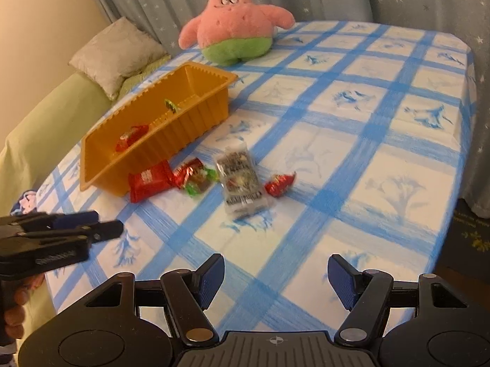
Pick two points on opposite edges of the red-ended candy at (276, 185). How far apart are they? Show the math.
Physical size: about 2.6 cm
Edge pixels: (269, 194), (287, 174)
Apparent size = sqrt((287 - 269)^2 + (194 - 174)^2) = 27 px
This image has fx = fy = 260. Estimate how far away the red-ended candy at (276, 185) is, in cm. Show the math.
Depth = focal length * physical size / apparent size = 260 * 2.6 / 27 = 25.0 cm
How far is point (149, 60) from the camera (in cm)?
115.8
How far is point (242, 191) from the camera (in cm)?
26.2
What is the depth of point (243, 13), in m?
0.429
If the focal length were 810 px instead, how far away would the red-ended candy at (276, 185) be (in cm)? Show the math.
Depth = focal length * physical size / apparent size = 810 * 2.6 / 27 = 78.0 cm
